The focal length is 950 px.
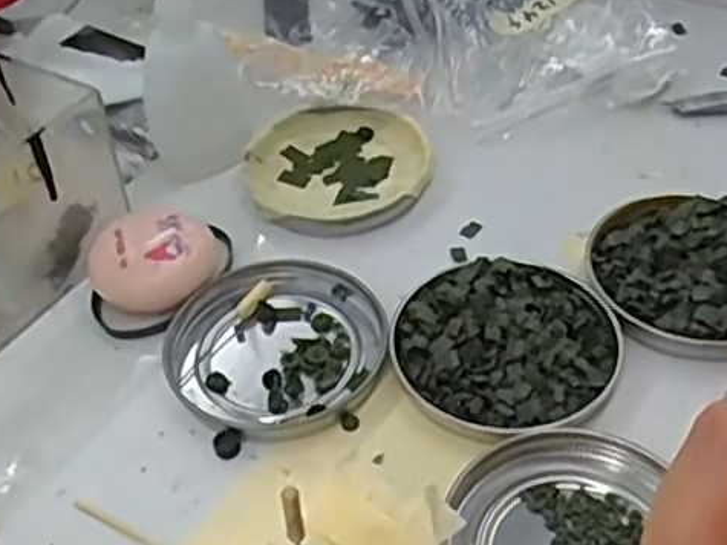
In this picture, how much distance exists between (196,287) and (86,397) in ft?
0.191

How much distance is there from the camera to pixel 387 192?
408 mm

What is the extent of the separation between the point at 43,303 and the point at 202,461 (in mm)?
104

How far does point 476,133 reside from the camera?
0.432 metres

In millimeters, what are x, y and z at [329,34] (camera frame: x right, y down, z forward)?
(-17, -117, 465)

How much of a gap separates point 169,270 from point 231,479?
0.286ft

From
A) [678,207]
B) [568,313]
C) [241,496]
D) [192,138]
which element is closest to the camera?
[241,496]

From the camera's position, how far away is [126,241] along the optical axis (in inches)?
14.26

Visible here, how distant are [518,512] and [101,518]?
134mm

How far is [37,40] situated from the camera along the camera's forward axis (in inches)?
19.82

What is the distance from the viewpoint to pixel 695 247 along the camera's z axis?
14.17 inches

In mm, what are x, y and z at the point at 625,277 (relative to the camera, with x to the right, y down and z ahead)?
(98, 2, 356)

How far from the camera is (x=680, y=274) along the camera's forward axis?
1.157ft

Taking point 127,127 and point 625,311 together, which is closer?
point 625,311

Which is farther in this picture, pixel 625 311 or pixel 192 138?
pixel 192 138

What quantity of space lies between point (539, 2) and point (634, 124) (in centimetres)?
8.0

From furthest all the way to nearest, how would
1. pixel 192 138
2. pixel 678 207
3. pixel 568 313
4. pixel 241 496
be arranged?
pixel 192 138, pixel 678 207, pixel 568 313, pixel 241 496

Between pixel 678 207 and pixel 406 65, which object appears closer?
pixel 678 207

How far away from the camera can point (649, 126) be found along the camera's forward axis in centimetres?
43.2

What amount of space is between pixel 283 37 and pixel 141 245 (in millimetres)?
162

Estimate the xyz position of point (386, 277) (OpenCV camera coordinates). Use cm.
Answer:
(0.9, 0.2, 37.6)

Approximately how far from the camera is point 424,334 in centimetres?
33.8

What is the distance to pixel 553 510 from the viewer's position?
11.61 inches
